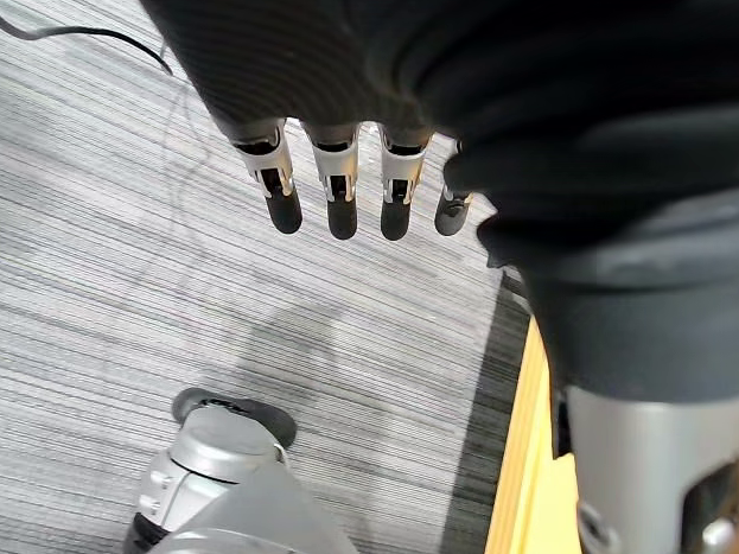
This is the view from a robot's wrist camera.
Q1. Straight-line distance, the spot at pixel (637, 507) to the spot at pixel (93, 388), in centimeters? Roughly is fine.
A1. 62 centimeters

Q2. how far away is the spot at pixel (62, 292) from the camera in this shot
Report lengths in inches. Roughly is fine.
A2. 20 inches

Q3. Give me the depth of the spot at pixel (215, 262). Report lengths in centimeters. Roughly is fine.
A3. 57 centimeters

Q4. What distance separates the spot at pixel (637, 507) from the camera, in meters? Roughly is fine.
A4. 0.05 meters

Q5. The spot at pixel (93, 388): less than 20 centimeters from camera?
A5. no

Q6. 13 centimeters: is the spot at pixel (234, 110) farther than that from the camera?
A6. no

